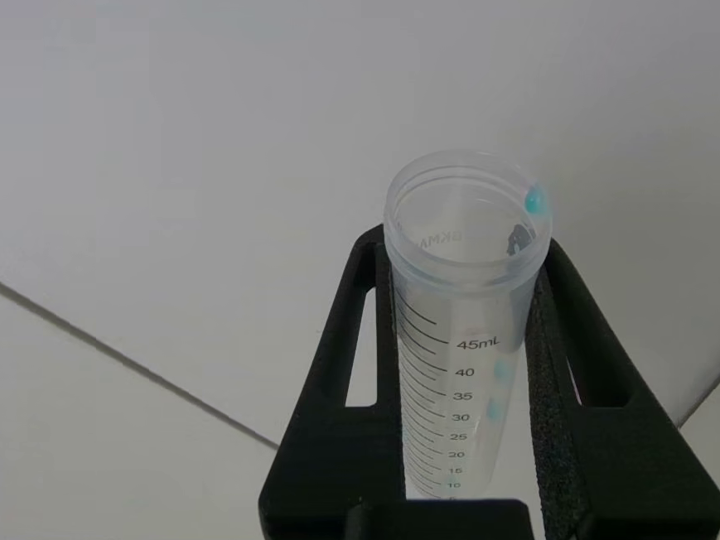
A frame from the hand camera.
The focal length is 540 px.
how far the surface at <594, 193> from the surface at <480, 144>
Use m.
Roughly 0.090m.

how far the surface at <595, 187> from the surface at <303, 257>
Use m.
Roughly 0.194m.

how far the surface at <233, 321> from the surface at <259, 60>
Use m.
Roughly 0.138m.

Which has the larger depth value, the surface at <259, 60> or the surface at <594, 193>?
The surface at <594, 193>.

Tell me how far into the scene the surface at <303, 257> sits, measured from the camera. Use m.
Roughly 0.300m.

So how far away from us is the surface at <233, 321> in this picture, in m?
Roughly 0.300m.

